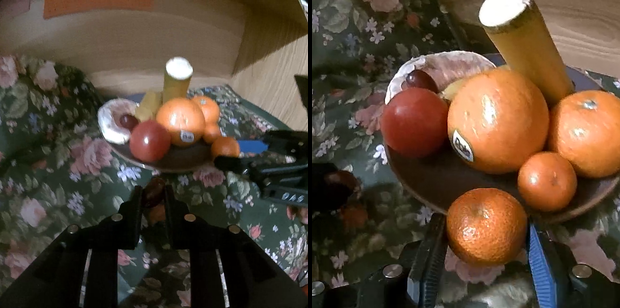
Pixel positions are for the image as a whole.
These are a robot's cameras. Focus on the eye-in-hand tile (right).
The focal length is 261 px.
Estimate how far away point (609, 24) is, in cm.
23.0
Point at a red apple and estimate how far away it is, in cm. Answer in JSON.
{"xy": [416, 122], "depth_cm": 15.7}
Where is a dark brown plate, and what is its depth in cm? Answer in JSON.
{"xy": [450, 185], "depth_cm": 16.9}
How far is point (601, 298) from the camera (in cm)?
6.3
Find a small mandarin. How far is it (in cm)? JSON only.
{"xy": [547, 181], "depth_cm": 13.5}
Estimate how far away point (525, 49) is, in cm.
14.1
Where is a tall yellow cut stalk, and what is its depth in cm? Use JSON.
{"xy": [526, 44], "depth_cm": 13.8}
